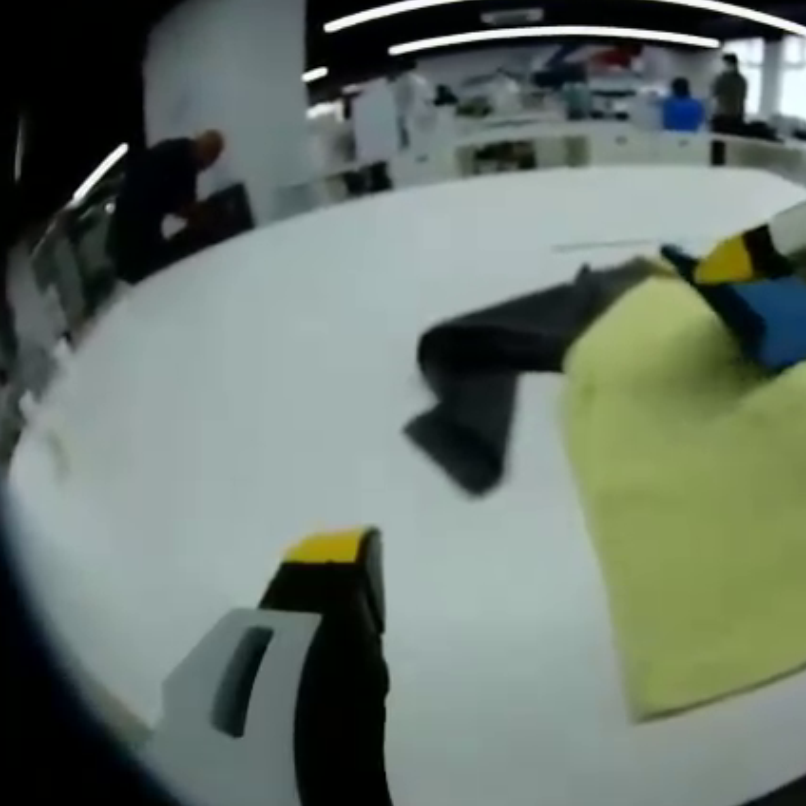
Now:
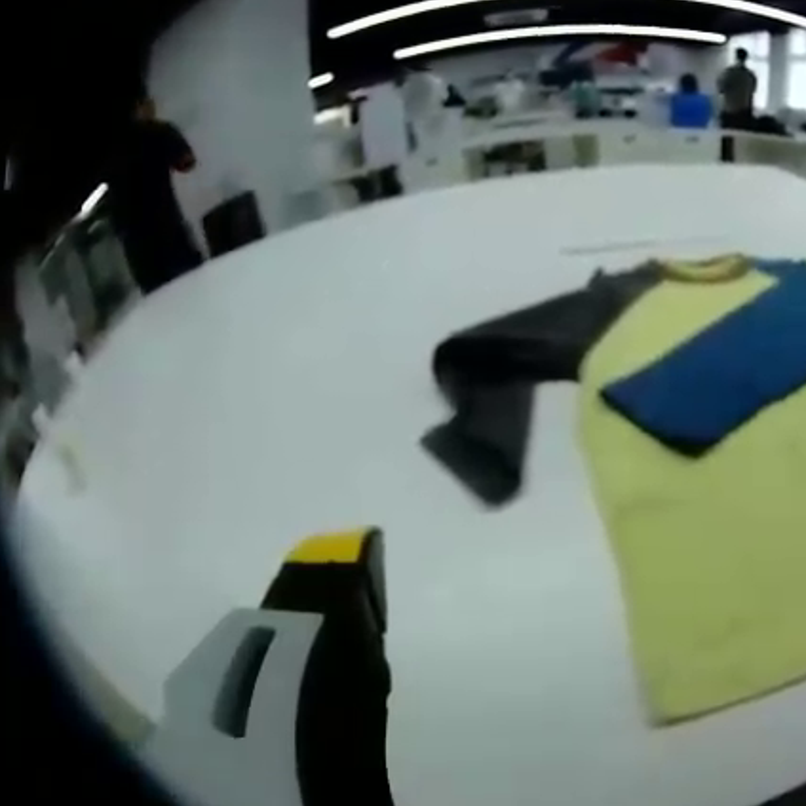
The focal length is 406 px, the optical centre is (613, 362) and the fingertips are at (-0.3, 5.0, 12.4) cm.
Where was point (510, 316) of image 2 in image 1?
[497, 307]
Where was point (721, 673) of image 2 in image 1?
[707, 667]
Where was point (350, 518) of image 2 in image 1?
[342, 512]
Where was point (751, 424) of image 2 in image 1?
[736, 417]
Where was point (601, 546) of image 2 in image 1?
[584, 536]
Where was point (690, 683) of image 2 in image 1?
[676, 677]
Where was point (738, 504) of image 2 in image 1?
[723, 496]
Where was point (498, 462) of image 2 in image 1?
[481, 451]
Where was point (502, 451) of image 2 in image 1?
[485, 440]
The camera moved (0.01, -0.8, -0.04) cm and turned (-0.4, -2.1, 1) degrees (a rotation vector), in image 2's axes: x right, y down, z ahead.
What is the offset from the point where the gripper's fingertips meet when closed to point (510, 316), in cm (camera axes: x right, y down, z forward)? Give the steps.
Same point in image 1: (497, 307)
Lens distortion: small
Corrected for the turn = (497, 307) rotated by (0.4, 2.1, -1) degrees = (512, 307)
Shift in y = 307 - 316 = -9 px, too small to triangulate
Depth by eye ~ 34.4 cm
Right of the camera ~ -9.0 cm
Down from the camera ~ -4.0 cm
Offset = (right, down, depth) - fingertips = (-9.0, -4.0, 34.4) - (-0.3, 5.0, 12.4) = (-8.7, -9.0, 22.0) cm
If I closed now, would that point be between the fingertips? no
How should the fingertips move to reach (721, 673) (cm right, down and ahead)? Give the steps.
Same point in image 1: (707, 667)
Lens distortion: too large to triangulate
Depth by eye ~ 14.3 cm
Right of the camera ~ 5.0 cm
Down from the camera ~ 14.6 cm
Offset = (right, down, depth) - fingertips = (5.0, 14.6, 14.3) - (-0.3, 5.0, 12.4) = (5.3, 9.6, 1.9) cm
If I closed now, would that point be between the fingertips? no
